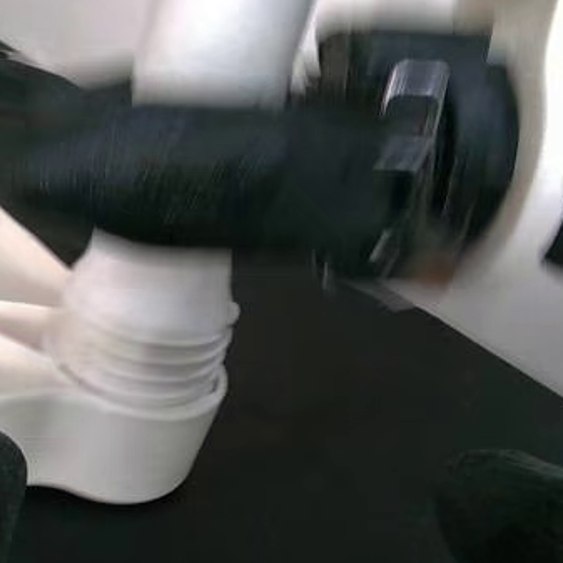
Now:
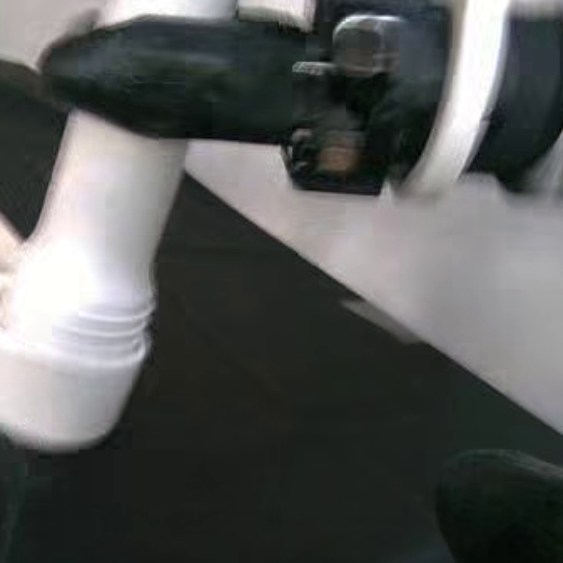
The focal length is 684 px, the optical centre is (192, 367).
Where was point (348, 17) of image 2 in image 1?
moved
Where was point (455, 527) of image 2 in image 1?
on the gripper
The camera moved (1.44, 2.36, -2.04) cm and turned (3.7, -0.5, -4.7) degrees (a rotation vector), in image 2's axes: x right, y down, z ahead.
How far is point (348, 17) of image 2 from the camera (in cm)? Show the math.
In image 1: it moved, so can't triangulate
Depth by eye ≈ 16.4 cm
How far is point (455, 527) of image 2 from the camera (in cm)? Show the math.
In image 1: it moves with the camera, so can't triangulate
Depth by eye ≈ 9.6 cm
